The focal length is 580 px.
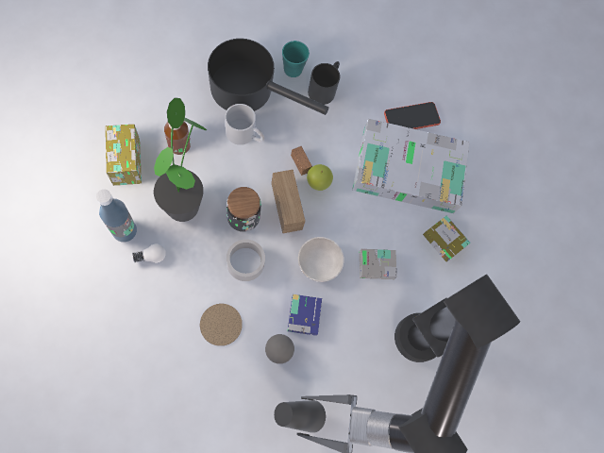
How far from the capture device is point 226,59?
156.8 cm

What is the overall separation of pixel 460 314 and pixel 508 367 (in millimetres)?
526

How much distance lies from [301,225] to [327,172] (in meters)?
0.151

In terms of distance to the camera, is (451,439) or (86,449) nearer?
(451,439)

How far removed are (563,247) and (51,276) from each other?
1.275m

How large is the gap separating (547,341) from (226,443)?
80.5cm

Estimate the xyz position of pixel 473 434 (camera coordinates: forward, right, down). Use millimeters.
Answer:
(1346, 392, 476)

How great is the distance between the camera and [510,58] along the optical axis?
1.687 meters

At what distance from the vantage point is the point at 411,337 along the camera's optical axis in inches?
52.58

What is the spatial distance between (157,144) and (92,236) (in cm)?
28.6

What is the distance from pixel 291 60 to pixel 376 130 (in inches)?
12.56

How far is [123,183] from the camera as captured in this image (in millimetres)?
1439

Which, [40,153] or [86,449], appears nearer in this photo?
[86,449]

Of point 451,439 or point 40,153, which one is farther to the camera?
point 40,153

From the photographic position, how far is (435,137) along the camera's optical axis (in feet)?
4.971

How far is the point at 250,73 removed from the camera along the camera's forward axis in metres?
1.582

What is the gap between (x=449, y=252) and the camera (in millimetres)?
1449

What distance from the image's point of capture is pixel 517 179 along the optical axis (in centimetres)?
156.5

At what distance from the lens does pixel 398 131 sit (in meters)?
1.509

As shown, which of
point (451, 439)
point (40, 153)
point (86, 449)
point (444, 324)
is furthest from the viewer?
point (40, 153)

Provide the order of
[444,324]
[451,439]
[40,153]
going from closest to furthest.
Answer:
[451,439] < [444,324] < [40,153]

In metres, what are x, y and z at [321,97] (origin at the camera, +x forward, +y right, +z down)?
(1.544, 0.051, -0.341)

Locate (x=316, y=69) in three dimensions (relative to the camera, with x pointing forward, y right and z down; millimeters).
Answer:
(1531, 38, -412)
